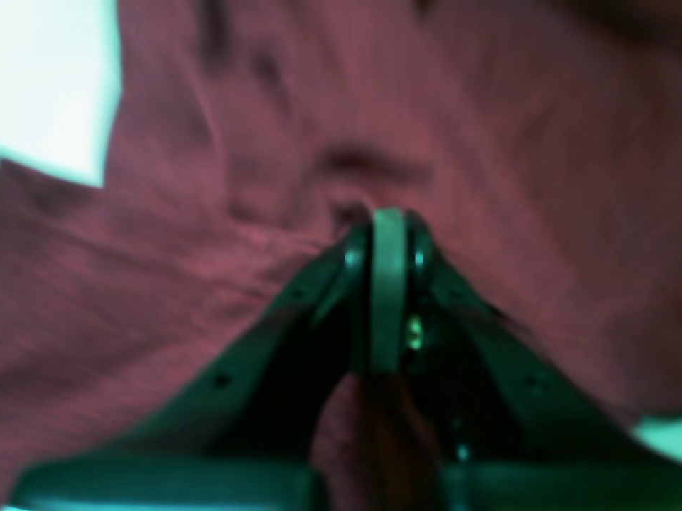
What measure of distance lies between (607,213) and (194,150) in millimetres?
167

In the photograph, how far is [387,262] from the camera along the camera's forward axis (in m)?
0.100

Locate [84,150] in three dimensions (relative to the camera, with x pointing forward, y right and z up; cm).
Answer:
(16.1, -9.9, 4.1)

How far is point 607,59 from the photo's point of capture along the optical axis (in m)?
0.156

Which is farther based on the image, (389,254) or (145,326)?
(145,326)

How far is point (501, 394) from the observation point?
59 millimetres

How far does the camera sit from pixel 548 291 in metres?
0.142

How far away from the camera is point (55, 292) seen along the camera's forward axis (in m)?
0.153

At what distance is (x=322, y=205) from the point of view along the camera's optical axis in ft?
0.509

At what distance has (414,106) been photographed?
15.8 centimetres

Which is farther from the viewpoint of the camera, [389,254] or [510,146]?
[510,146]

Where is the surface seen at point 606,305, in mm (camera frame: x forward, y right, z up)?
(139, 103, -19)

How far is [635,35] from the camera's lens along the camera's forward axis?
0.156m

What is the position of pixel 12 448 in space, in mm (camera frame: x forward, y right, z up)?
(143, -114, -67)

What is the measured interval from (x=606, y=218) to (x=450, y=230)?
0.064 m

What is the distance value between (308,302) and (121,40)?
0.156m

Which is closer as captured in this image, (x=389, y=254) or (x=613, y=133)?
(x=389, y=254)

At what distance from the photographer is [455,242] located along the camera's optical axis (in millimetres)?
147

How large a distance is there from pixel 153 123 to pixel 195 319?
80 millimetres

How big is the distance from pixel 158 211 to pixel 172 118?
39mm

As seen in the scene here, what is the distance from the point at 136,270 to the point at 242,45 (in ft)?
0.332
